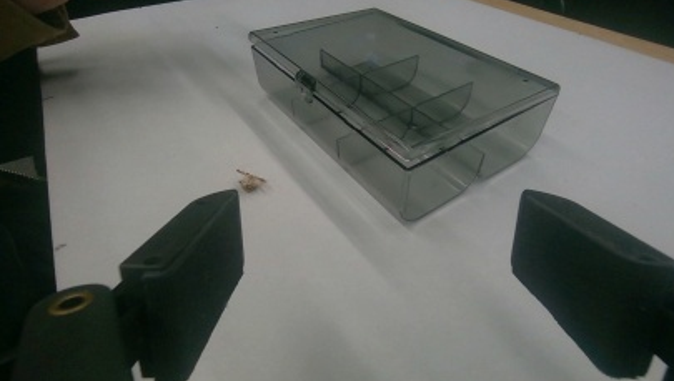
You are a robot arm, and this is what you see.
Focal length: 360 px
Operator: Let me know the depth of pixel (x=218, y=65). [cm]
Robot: Around 35.3cm.
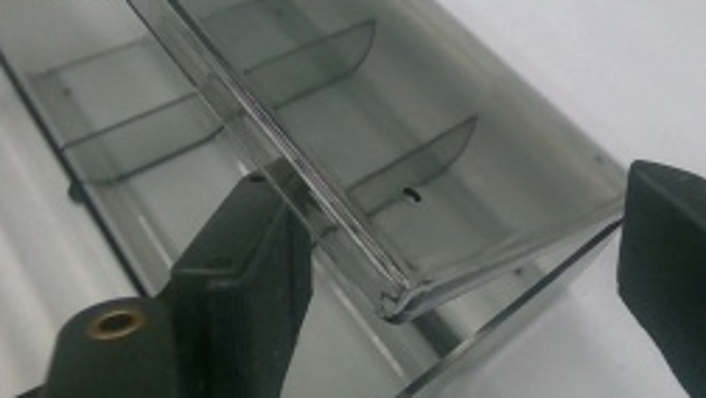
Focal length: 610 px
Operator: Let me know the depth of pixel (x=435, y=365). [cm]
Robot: Around 18.2cm.
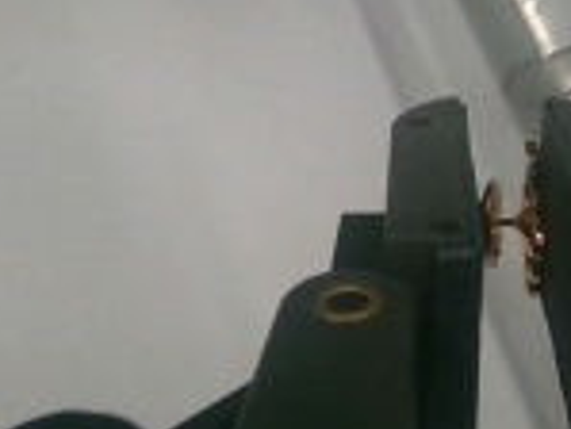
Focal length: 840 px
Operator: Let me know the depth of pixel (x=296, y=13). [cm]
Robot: Around 22.0cm.
